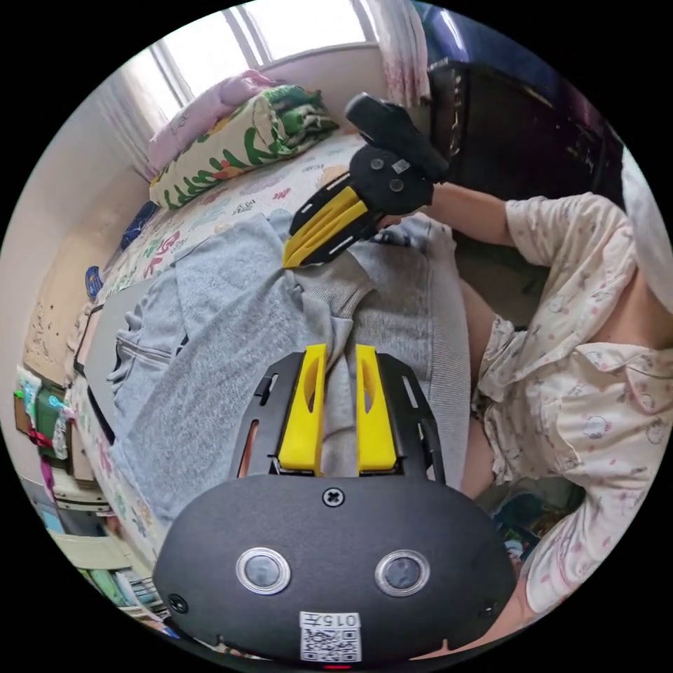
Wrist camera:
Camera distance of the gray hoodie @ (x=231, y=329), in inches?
approximately 14.5in
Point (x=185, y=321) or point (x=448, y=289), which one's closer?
point (x=448, y=289)
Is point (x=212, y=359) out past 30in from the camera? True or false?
false
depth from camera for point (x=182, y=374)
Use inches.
approximately 13.9in
